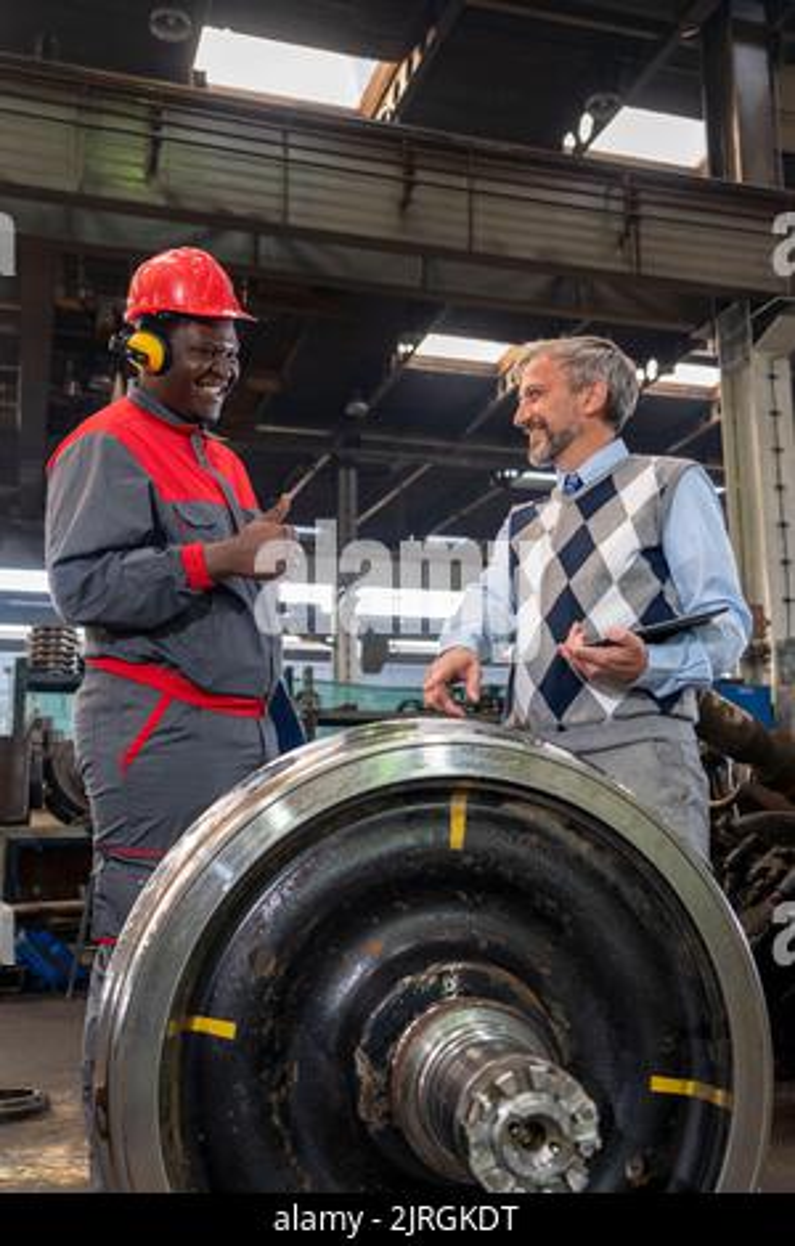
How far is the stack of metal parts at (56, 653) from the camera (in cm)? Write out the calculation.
Edges: (26, 650), (80, 650)
Real span ≈ 24.1 cm
Apparent span = 80 - 26 = 54 px
Focal length ≈ 1130 px
Depth = focal length × real span / apparent span = 1130 × 24.1 / 54 = 504.3 cm
